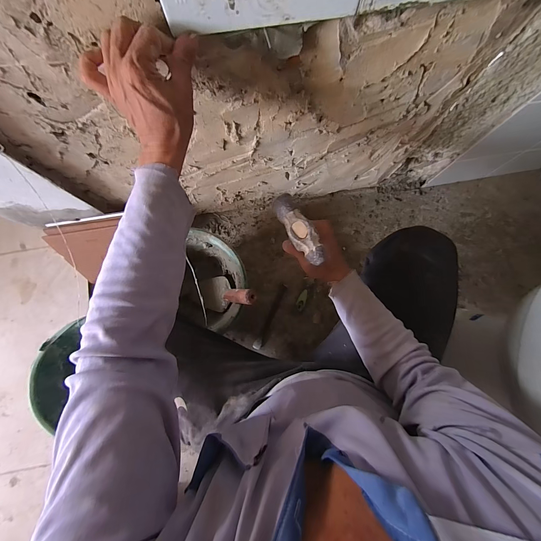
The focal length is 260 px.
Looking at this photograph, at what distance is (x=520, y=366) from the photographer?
1.407 ft

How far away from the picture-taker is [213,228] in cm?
79.7

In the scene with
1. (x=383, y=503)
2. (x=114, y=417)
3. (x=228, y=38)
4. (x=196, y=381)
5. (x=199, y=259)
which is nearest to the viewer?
(x=383, y=503)

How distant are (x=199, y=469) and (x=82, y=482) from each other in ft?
0.33

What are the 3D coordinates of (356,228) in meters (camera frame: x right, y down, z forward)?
(0.270, -0.133, 0.814)

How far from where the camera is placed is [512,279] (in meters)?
0.78

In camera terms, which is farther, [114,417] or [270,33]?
[270,33]

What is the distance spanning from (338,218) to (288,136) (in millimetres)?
387

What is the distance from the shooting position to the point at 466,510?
174mm

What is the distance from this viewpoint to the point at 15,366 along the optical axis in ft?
2.33

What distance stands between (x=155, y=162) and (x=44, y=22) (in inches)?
6.41

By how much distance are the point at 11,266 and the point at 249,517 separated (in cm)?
96.6

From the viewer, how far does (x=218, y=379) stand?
459mm

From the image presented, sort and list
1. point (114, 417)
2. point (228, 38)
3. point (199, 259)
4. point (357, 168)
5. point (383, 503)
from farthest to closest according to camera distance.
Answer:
point (199, 259) > point (357, 168) > point (228, 38) > point (114, 417) > point (383, 503)

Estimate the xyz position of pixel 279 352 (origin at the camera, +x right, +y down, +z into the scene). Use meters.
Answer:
(0.026, 0.237, 0.748)

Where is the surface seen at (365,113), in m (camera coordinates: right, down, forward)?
(0.168, -0.278, 0.459)

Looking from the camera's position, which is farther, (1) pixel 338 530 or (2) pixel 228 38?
(2) pixel 228 38

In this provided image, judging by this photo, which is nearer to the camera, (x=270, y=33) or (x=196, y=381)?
(x=270, y=33)

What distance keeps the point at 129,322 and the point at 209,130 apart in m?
0.34

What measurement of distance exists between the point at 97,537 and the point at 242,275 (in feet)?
1.55

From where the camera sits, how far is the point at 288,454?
0.844 ft

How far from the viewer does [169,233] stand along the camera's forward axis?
12.17 inches

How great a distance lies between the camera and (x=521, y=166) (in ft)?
2.53
